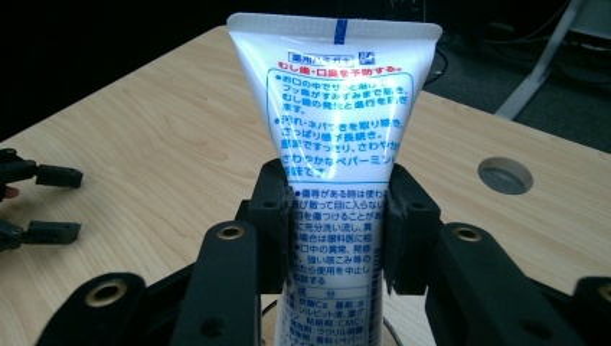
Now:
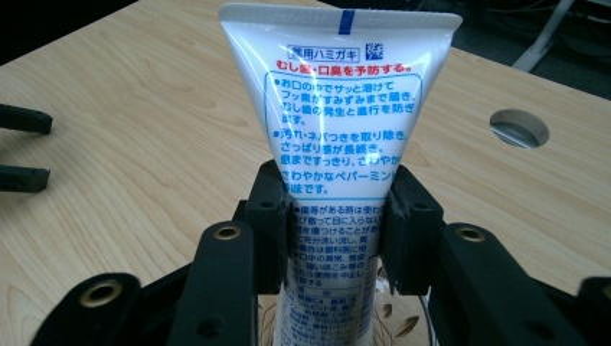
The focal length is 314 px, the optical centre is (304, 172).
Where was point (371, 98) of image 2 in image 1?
moved
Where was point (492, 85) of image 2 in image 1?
[479, 134]
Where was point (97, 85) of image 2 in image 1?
[121, 140]
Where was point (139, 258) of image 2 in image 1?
hidden
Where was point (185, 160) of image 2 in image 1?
[200, 211]
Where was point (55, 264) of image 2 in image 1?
hidden
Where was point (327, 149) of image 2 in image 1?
moved
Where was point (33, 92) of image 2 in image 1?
[65, 148]
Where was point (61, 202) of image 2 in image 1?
[90, 253]
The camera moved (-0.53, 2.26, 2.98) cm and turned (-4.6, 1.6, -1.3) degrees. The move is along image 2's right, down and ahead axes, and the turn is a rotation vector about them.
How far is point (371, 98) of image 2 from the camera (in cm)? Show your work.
In image 1: it moved, so can't triangulate
Depth: about 8.3 cm
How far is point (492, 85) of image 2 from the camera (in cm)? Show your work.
In image 1: (479, 134)
Lens distortion: small
With the camera's turn undone = (479, 134) rotated by (4.6, -1.6, 1.3) degrees = (471, 113)
Disparity in y = 113 - 85 = 28 px
Pixels from centre = 113 - 172 = -59 px
Depth = (focal length * move down - pixels from centre * move ahead) / disparity = (314 * 2.26 - (-59) * 2.98) / 28 = (709.64 - (-175.82)) / 28 = 885.46 / 28 = 31.6 cm
